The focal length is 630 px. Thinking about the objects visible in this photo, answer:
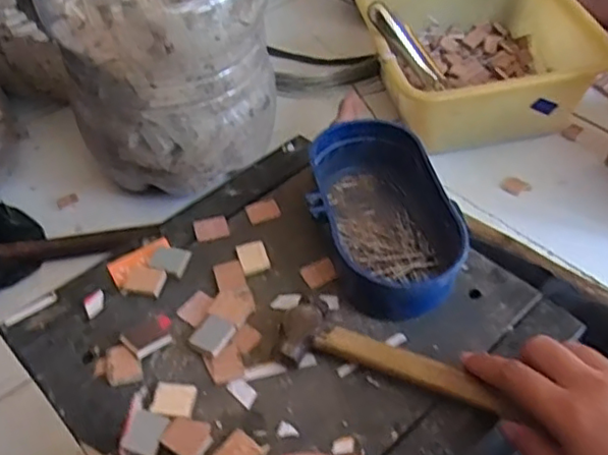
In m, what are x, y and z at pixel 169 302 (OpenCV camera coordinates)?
(-0.091, 0.051, 0.426)

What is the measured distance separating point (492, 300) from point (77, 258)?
49.1 cm

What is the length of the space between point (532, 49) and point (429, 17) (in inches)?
5.96

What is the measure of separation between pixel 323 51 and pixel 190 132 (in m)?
0.373

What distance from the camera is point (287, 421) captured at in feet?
1.204

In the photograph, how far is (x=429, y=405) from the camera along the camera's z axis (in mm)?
369

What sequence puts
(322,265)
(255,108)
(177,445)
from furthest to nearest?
(255,108) > (322,265) > (177,445)

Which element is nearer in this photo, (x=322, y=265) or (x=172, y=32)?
(x=322, y=265)

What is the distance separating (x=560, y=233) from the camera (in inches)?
28.32

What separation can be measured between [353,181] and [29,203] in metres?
0.489

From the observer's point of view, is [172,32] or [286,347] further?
[172,32]

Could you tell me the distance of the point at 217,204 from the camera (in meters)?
0.485

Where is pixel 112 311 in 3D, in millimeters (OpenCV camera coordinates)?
(-130, 57, 423)

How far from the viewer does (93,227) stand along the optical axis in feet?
2.482

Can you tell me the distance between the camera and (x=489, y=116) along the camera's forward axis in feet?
2.470

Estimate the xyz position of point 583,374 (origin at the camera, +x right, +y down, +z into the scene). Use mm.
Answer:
(142, 74, 319)

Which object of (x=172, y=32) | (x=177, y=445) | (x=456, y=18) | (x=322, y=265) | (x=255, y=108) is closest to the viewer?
(x=177, y=445)

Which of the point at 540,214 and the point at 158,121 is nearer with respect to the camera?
the point at 158,121

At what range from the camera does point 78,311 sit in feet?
1.399

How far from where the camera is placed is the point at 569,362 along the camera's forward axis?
32.7 centimetres

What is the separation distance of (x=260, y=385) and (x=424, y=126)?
1.491 ft

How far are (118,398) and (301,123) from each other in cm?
59.4

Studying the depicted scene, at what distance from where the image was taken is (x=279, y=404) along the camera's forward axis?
1.230 ft
